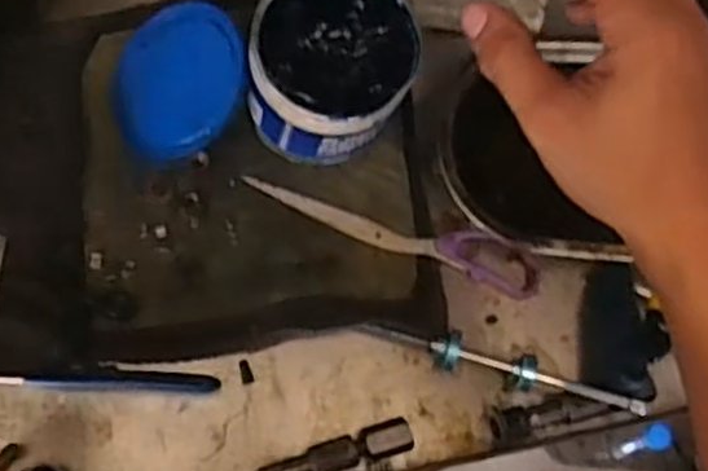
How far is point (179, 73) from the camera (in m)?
0.566
